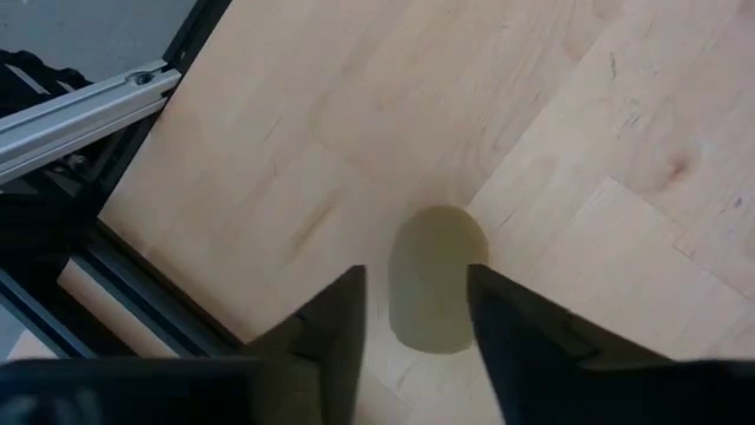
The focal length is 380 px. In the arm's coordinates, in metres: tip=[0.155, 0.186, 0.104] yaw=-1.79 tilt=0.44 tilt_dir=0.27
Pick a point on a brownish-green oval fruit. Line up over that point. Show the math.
Brownish-green oval fruit: pixel (437, 280)
Going straight down, the gripper lands at: (434, 256)
Gap right in the image ≈ 0.001 m
Gap up in the image ≈ -0.011 m
Image right, in the arm's axes = (cos(yaw), sin(yaw)) = (cos(-1.79), sin(-1.79)) = (-0.217, -0.976)
Image up, in the arm's axes = (-sin(yaw), cos(yaw)) = (0.976, -0.217)
Move = gap right * image right + gap up * image up = 0.001 * (-0.217, -0.976) + (-0.011) * (0.976, -0.217) = (-0.011, 0.001) m
New position = tip + move = (0.155, 0.186) + (-0.011, 0.001) = (0.144, 0.187) m
Length of the move = sqrt((-0.011)^2 + 0.001^2) = 0.011 m
Already lined up (within 0.02 m)? 0.011 < 0.02, so yes
